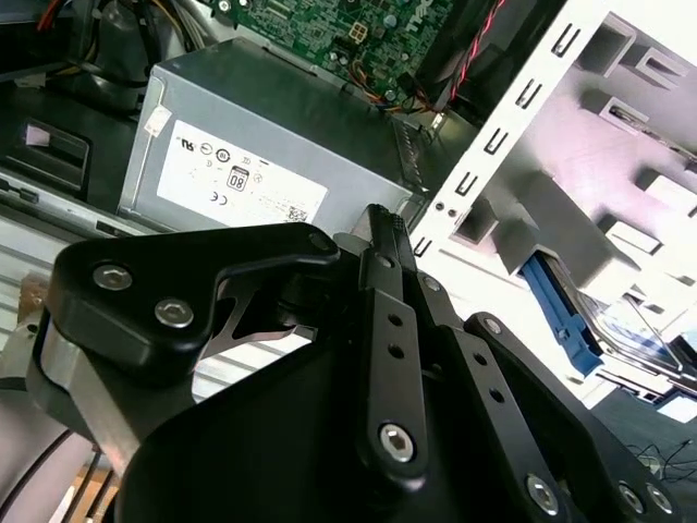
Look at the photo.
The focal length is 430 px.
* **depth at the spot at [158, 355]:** 0.068 m
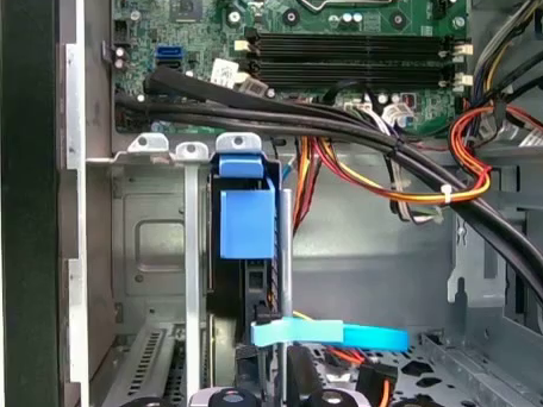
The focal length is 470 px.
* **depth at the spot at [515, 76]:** 0.322 m
